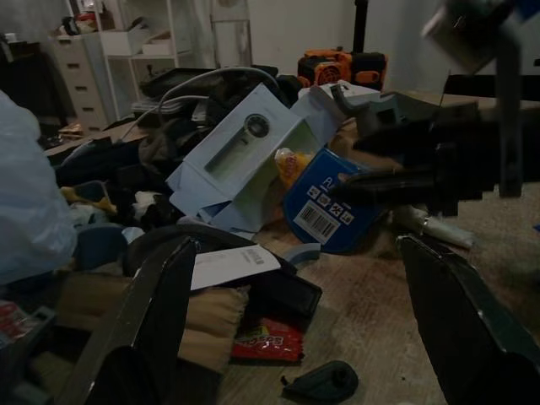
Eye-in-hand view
Q: what depth is the small black scrap at x=321, y=381 at
Round it.
A: 19 centimeters.
Q: How far away from the viewer does the red wrapper at x=267, y=341 sit? Round it.
A: 21 centimeters.
Q: What distance separates the surface at x=18, y=230 from the camera? Round it.
A: 18 centimeters.
Q: Quick one: the surface at x=304, y=311 or the surface at x=221, y=191, which is farther out from the camera?
A: The surface at x=221, y=191.
Q: Need depth of the surface at x=404, y=309 from the camera. Round it.
A: 24 centimeters.
Q: Find the depth of the surface at x=162, y=329. Round it.
A: 8 centimeters.
Q: Distance of the surface at x=467, y=300 from the lens? Round it.
A: 7 centimeters.
Q: does the surface at x=170, y=324 exceed 20 centimeters in distance from the camera
A: No.
